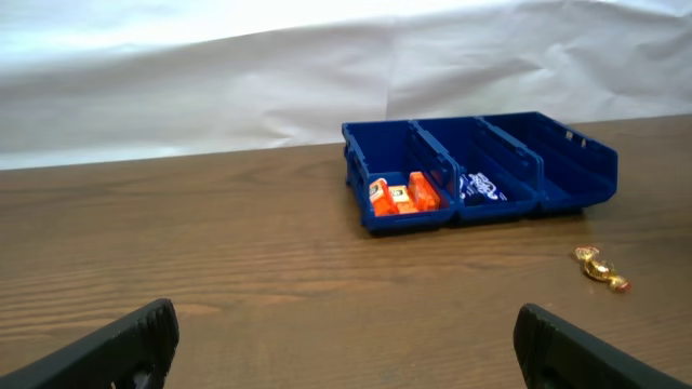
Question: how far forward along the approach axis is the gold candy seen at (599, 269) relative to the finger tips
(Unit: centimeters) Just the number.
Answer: 21.0

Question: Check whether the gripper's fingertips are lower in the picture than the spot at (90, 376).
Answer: no

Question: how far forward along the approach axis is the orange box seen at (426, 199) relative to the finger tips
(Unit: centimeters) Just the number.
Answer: 29.6

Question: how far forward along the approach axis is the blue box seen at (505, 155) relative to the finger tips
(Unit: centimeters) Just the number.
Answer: 35.4

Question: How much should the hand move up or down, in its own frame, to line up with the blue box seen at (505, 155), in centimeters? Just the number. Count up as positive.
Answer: -7.6

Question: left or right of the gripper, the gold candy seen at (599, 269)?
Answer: right

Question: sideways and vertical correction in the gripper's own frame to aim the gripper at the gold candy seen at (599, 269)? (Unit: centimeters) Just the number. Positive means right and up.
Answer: (+23.6, -13.7)

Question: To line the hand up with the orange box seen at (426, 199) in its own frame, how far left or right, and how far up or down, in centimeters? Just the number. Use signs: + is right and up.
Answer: (+8.2, -11.1)

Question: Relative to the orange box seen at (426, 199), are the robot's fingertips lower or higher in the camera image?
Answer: lower

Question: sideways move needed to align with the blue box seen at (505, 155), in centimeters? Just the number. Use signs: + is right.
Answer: +18.5

